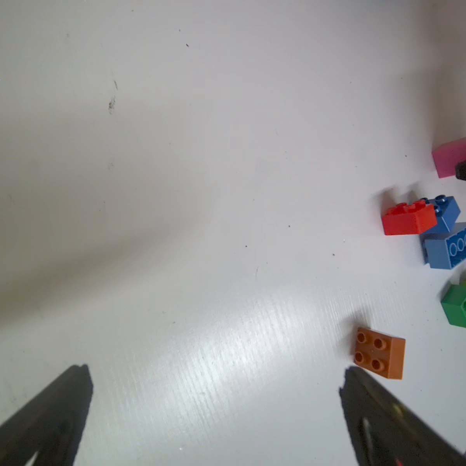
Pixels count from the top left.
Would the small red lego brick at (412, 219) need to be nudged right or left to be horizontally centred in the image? left
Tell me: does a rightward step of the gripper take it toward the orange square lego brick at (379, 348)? yes
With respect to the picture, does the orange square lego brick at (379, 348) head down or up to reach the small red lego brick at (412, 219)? up
